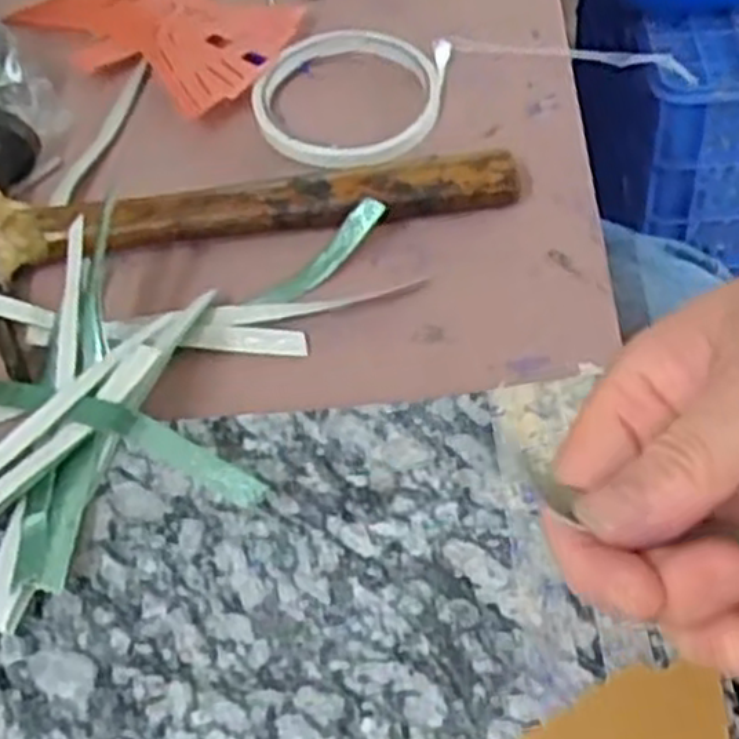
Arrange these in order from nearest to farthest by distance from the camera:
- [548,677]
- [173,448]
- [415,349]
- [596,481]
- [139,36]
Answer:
[596,481], [548,677], [173,448], [415,349], [139,36]

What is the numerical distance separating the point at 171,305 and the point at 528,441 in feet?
0.52

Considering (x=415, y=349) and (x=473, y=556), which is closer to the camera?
(x=473, y=556)

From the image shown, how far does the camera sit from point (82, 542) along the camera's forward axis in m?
0.34

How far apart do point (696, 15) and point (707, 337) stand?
0.97 metres

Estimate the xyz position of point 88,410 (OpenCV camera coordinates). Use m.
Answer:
(-0.093, 0.014, 0.350)

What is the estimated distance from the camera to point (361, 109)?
1.659 ft

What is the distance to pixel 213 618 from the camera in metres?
0.32

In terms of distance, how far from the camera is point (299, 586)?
0.32 m

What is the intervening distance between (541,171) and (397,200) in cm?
7.1

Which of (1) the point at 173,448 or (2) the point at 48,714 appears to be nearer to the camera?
(2) the point at 48,714

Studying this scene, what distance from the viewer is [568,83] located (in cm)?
49.6

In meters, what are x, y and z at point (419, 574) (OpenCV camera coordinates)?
(0.016, 0.065, 0.319)

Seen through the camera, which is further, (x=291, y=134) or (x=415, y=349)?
(x=291, y=134)

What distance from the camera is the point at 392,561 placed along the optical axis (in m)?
0.32

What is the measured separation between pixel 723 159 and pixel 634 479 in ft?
3.11

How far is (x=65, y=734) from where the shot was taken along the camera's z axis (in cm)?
29.6

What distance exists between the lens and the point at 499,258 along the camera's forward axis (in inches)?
16.72

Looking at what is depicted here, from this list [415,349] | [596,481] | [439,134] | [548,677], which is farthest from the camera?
[439,134]

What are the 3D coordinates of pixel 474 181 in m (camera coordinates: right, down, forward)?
(0.045, -0.079, 0.433)

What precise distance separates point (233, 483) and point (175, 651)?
0.05 m

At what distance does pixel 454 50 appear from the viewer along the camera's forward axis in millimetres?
510
